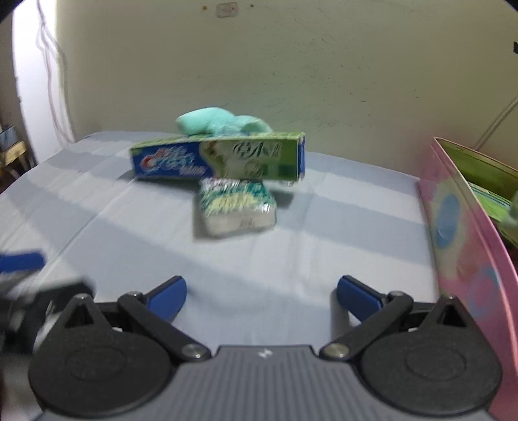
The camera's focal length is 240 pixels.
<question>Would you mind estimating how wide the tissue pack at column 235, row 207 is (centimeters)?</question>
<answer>It measures about 5.7 cm.</answer>
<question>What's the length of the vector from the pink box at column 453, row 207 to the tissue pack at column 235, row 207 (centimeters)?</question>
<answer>roughly 18.0 cm</answer>
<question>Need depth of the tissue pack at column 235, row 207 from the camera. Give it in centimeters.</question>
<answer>Approximately 17.5 cm.</answer>
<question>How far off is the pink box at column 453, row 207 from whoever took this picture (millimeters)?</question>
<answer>Close to 160 mm.</answer>
